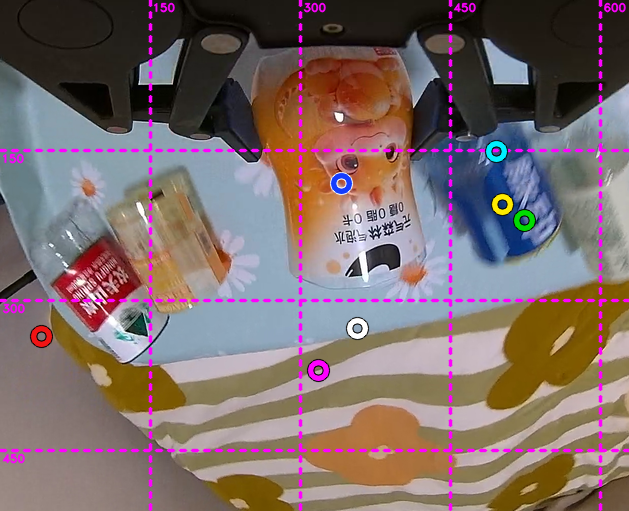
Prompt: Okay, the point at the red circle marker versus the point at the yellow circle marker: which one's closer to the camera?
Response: the point at the yellow circle marker

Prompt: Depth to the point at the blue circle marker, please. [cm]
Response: 12.0 centimetres

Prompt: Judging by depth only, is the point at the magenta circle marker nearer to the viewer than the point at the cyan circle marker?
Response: nope

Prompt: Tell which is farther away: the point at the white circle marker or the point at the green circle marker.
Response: the point at the white circle marker

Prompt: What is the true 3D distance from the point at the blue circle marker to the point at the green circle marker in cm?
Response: 12.2 centimetres

